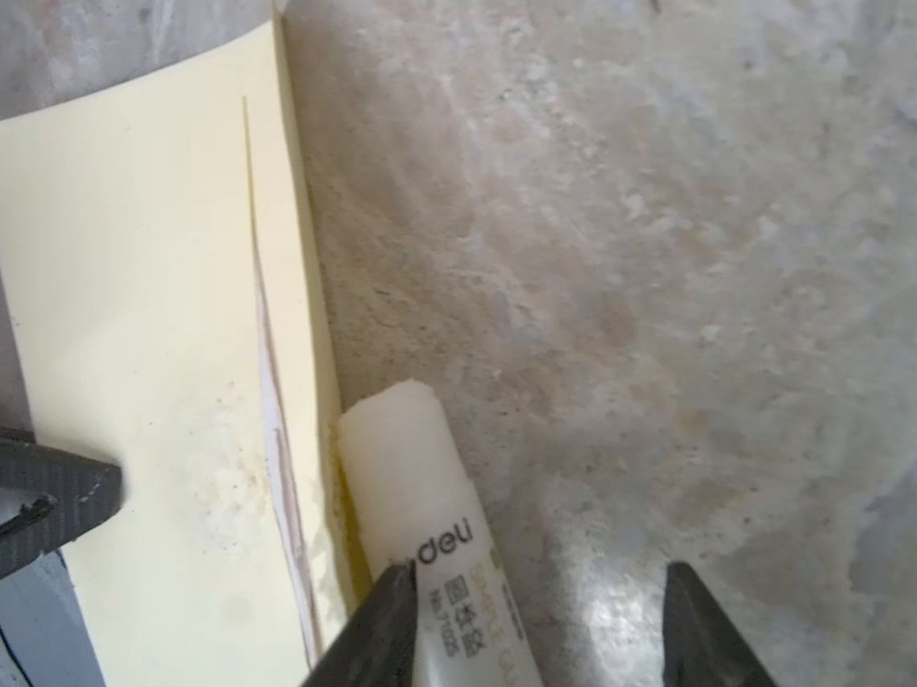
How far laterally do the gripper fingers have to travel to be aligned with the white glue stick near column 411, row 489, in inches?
left 0.8 inches
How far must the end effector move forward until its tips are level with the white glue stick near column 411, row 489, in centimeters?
1.7 centimeters
